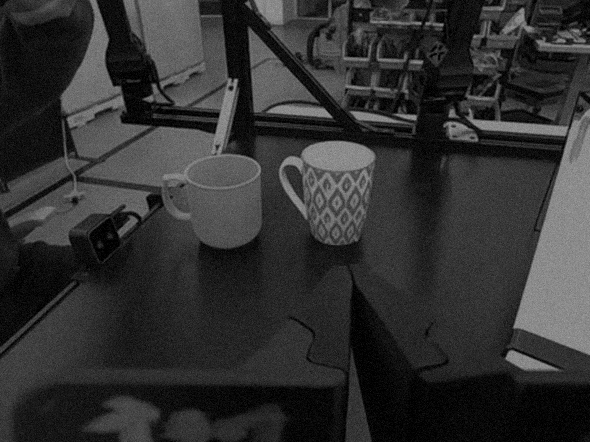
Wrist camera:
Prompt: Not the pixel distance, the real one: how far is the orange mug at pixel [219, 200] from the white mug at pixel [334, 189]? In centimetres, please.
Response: 12.4cm.

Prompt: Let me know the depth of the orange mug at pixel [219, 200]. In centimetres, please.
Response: 44.5cm.

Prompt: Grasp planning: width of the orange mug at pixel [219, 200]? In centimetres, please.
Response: 12.4cm.

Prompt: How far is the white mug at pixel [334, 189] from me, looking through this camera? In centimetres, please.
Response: 44.7cm.

